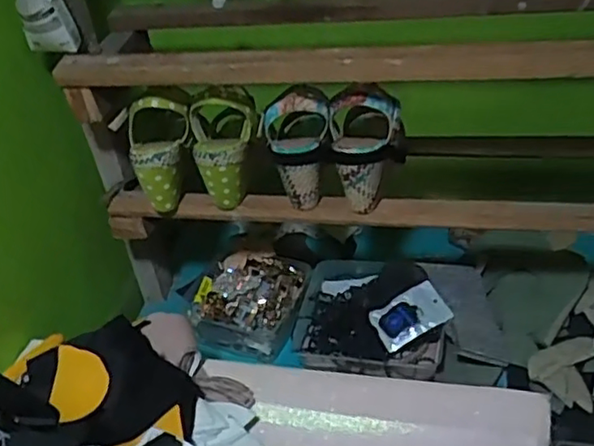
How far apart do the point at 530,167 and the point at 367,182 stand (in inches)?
12.43

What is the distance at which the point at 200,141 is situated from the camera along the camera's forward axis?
777mm

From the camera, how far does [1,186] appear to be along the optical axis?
74.4 centimetres

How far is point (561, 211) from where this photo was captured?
699 millimetres

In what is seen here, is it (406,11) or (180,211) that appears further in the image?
(180,211)

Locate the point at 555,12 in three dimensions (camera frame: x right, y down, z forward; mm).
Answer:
(267, -218, 669)

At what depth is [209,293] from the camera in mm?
935

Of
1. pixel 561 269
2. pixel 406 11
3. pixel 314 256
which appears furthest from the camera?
pixel 314 256

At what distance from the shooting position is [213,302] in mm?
928

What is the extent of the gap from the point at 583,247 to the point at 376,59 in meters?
0.49

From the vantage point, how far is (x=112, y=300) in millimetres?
959

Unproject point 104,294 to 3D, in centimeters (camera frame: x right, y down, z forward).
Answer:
(-28.9, 10.8, 94.3)

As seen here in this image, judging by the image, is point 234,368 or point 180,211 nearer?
point 234,368

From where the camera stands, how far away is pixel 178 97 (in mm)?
745

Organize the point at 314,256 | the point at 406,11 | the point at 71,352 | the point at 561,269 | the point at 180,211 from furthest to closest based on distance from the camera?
1. the point at 314,256
2. the point at 561,269
3. the point at 180,211
4. the point at 406,11
5. the point at 71,352

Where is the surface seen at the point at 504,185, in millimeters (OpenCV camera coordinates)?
(320, -58, 992)

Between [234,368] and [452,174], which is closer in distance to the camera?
[234,368]

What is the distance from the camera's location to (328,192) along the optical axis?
2.495ft

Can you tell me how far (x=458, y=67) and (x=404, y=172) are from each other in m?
0.32

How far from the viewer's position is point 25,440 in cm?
49.1

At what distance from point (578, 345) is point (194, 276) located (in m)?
0.61

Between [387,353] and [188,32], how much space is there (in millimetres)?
491

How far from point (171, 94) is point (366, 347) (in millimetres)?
408
